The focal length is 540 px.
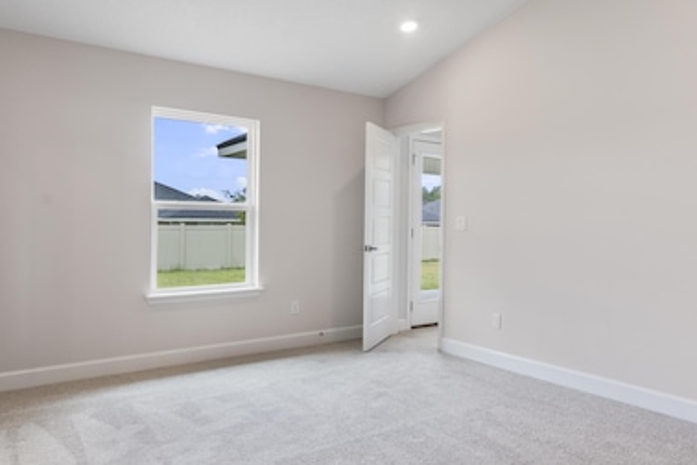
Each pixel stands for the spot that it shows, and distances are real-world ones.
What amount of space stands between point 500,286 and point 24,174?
3600mm

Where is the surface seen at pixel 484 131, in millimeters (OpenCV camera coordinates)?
(1171, -858, 4507)

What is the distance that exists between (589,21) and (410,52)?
61.7 inches

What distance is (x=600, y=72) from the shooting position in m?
3.61

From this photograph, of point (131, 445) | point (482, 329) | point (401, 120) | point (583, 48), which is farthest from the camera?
point (401, 120)

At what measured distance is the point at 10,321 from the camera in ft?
13.2

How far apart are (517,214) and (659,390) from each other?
5.27ft

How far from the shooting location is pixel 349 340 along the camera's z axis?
5.50m

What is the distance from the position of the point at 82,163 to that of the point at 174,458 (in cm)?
241

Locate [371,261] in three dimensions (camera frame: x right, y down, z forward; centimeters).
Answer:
(24, 26, 508)

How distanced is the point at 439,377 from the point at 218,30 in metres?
3.10

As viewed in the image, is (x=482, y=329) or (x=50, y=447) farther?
(x=482, y=329)

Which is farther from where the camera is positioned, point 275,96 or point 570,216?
point 275,96

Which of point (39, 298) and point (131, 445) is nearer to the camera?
point (131, 445)

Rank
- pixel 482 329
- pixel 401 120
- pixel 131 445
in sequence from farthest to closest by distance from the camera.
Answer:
1. pixel 401 120
2. pixel 482 329
3. pixel 131 445

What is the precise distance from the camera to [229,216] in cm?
498

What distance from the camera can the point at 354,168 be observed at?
553 cm

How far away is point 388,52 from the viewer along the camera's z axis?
4685mm

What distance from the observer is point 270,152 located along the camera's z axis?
16.5ft

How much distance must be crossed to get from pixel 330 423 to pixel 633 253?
222 cm

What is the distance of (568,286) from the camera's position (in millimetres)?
3814

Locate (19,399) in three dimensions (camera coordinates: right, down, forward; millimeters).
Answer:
(-2125, 1091, 3838)

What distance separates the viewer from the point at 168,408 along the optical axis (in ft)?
11.8
